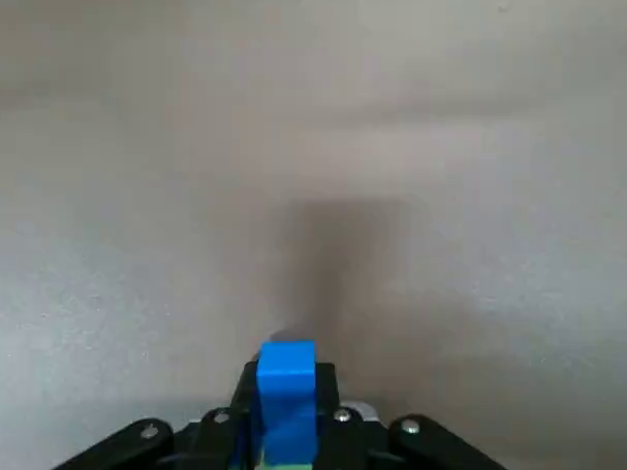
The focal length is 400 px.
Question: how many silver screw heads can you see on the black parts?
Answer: there are four silver screw heads.

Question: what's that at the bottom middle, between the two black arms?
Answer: it's a smooth, bright blue block-like piece.

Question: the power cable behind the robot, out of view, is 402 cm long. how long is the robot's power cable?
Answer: the power cable is 402 cm long.

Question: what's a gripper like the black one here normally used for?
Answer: it's used for grabbing and holding things.

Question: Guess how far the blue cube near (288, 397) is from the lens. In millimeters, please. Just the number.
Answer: 127

